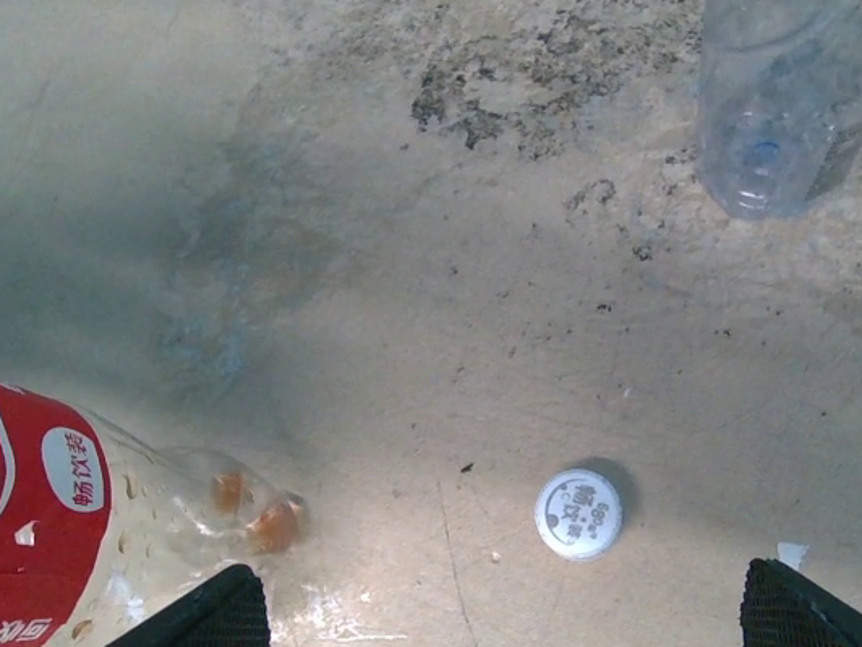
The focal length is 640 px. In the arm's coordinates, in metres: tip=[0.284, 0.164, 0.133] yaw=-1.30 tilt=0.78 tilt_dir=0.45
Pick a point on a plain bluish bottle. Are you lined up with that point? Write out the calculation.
Plain bluish bottle: pixel (797, 68)
Spot straight below the gripper: (574, 578)
Gap right in the image ≈ 0.069 m
Gap up in the image ≈ 0.125 m
Image right, in the arm's axes = (cos(yaw), sin(yaw)) = (cos(-1.30), sin(-1.30)) = (0.267, -0.964)
Image up, in the arm's axes = (-sin(yaw), cos(yaw)) = (0.964, 0.267)
Move = gap right × image right + gap up × image up = 0.069 × (0.267, -0.964) + 0.125 × (0.964, 0.267) = (0.139, -0.033) m
Goal = tip + move = (0.284, 0.164) + (0.139, -0.033) = (0.423, 0.131) m
Length of the move = √(0.139² + (-0.033)²) = 0.143 m
Lined up (within 0.02 m)? 0.143 ≥ 0.02, so no
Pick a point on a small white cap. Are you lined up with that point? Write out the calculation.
Small white cap: pixel (579, 513)
Spot straight below the gripper: (574, 578)
Gap right in the image ≈ 0.004 m
Gap up in the image ≈ 0.021 m
Image right, in the arm's axes = (cos(yaw), sin(yaw)) = (cos(-1.30), sin(-1.30)) = (0.267, -0.964)
Image up, in the arm's axes = (-sin(yaw), cos(yaw)) = (0.964, 0.267)
Move = gap right × image right + gap up × image up = 0.004 × (0.267, -0.964) + 0.021 × (0.964, 0.267) = (0.021, 0.002) m
Goal = tip + move = (0.284, 0.164) + (0.021, 0.002) = (0.305, 0.166) m
Length of the move = √(0.021² + 0.002²) = 0.021 m
Lined up (within 0.02 m)? 0.021 ≥ 0.02, so no
